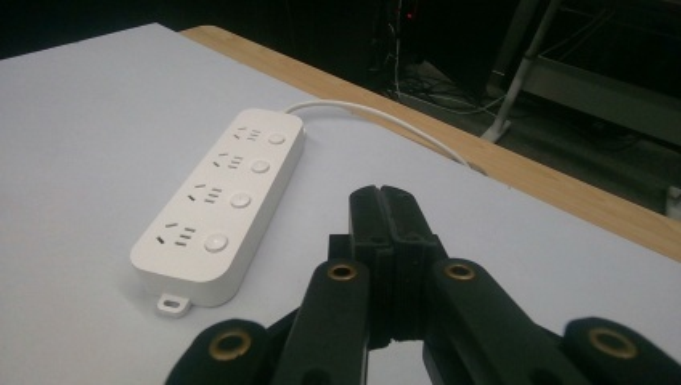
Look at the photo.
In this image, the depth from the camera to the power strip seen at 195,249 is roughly 23.5 centimeters.
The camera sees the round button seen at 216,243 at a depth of 23.9 centimeters.
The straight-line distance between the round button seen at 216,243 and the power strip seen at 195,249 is 1.4 centimeters.
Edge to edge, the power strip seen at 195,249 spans 7.7 centimeters.
